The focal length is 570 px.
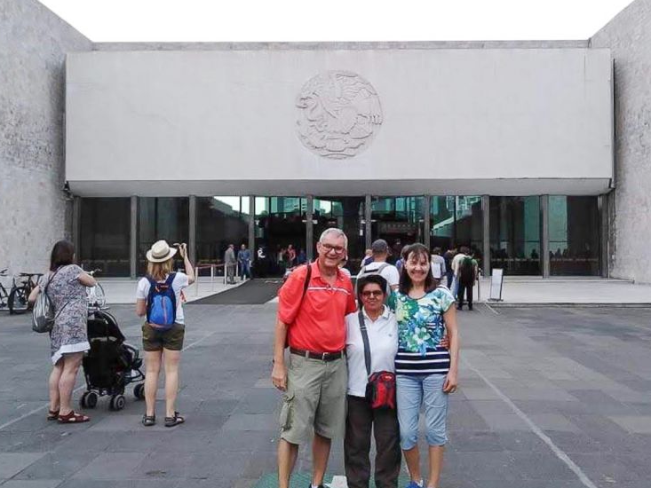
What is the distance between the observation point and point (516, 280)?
84.0 feet

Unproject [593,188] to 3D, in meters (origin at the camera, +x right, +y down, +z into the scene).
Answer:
(12.19, -2.52, 25.43)

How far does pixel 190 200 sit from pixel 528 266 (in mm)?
16412

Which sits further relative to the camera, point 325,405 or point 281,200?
point 281,200

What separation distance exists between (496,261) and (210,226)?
1381 cm

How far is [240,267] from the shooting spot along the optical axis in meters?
26.6

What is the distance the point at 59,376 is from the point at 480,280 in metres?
22.5

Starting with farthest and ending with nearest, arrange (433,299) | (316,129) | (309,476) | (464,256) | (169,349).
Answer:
(316,129) → (464,256) → (169,349) → (309,476) → (433,299)

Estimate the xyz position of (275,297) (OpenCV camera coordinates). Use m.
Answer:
(-1.56, 1.70, 18.24)

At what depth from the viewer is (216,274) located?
28.5m

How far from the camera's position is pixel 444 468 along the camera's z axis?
407 cm

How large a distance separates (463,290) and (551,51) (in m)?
15.3

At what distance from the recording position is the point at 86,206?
27798mm

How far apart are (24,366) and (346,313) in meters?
6.29

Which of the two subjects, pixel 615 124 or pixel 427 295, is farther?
pixel 615 124

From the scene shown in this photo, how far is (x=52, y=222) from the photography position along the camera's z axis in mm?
25449

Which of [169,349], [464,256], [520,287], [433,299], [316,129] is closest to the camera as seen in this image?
[433,299]

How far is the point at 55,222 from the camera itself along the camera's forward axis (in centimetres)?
2570

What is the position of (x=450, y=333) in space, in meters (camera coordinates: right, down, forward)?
(0.75, 0.54, 3.39)

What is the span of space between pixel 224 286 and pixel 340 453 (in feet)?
63.0

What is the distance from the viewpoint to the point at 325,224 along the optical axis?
2758cm

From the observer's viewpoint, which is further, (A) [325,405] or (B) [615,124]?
(B) [615,124]

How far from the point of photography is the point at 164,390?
6.56 metres
